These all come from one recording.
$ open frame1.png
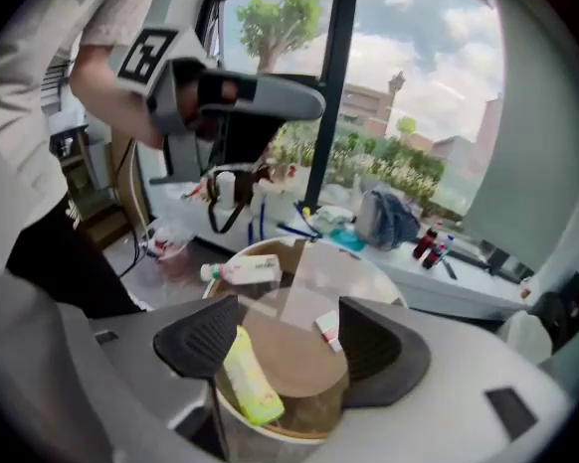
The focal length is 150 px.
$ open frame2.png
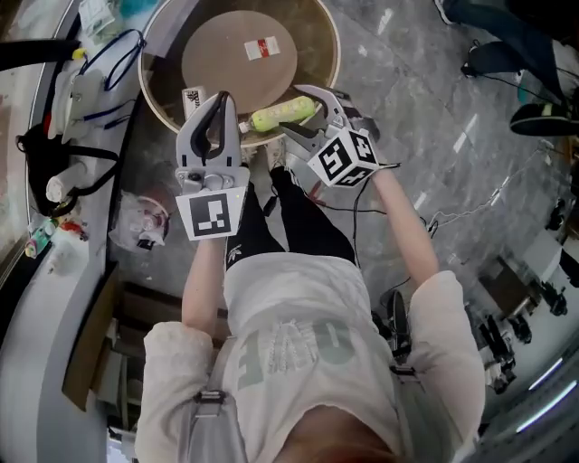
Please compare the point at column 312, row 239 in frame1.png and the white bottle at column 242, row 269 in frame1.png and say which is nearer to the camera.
Going with the white bottle at column 242, row 269 in frame1.png.
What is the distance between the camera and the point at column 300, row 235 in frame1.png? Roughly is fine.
Close to 713mm.
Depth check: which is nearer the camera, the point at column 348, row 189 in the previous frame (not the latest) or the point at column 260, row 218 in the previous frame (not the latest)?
The point at column 260, row 218 in the previous frame (not the latest), it seems.
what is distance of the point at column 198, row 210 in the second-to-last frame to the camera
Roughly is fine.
Looks like 827mm.
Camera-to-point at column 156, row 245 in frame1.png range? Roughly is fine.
Looks like 572mm.
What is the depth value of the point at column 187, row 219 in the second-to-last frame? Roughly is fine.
Roughly 910mm.
